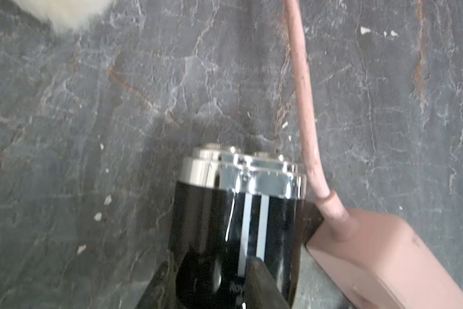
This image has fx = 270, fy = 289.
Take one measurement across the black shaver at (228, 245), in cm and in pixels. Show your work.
True span: about 4.9 cm
Opposite edges: (170, 240), (299, 253)
Span in pixels = sqrt((299 - 170)^2 + (253 - 240)^2) = 130 px
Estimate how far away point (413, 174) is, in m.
0.16
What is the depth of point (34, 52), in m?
0.11
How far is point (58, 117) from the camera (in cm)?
11.2
